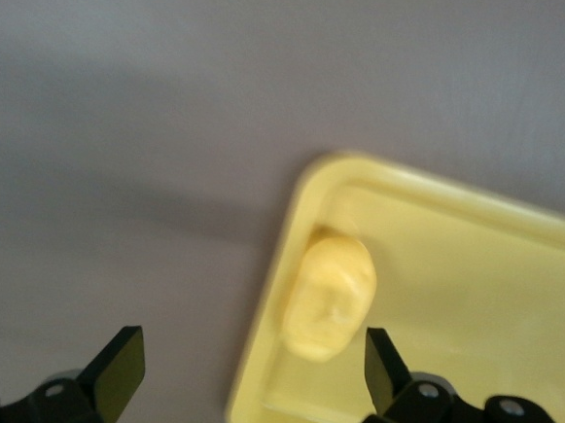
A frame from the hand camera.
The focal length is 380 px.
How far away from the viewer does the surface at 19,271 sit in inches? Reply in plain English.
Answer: The surface at 19,271 has a depth from the camera of 13.1 inches.
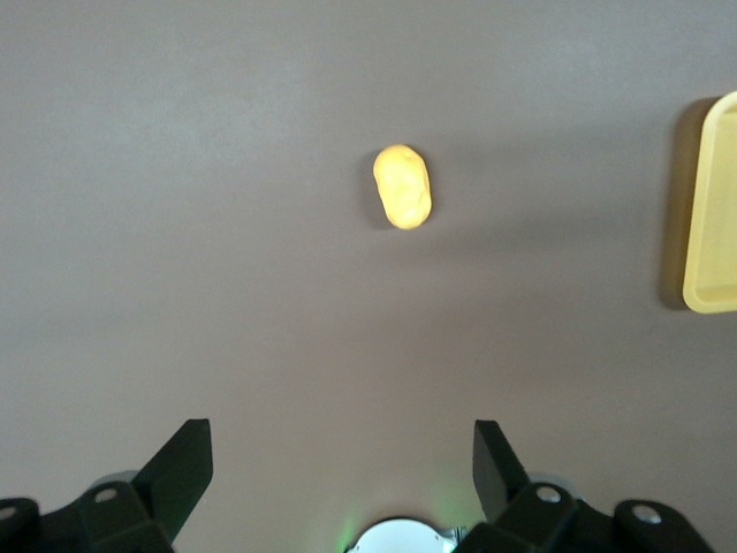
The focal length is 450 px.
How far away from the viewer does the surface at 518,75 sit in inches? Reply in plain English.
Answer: The surface at 518,75 has a depth from the camera of 19.4 inches.
